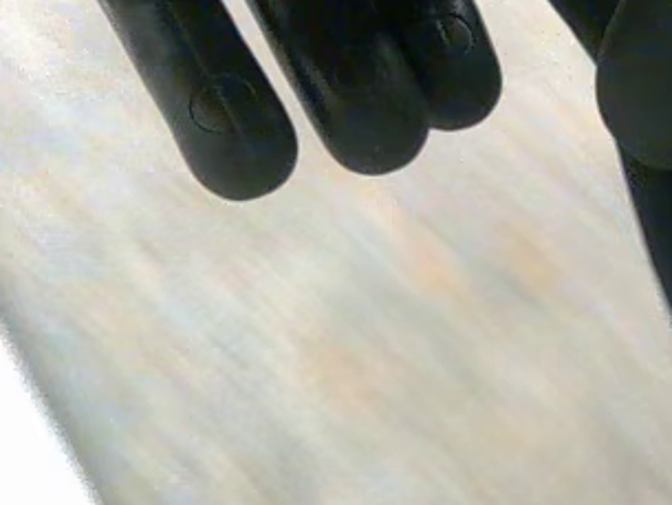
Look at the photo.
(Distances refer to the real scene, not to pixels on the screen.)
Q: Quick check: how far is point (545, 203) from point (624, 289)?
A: Roughly 75mm in a straight line.
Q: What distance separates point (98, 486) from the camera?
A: That's 607mm.
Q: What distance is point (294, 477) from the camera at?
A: About 579mm from the camera.
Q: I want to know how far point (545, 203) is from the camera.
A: Close to 552mm.
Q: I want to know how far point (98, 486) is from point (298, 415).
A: My estimate is 140mm.
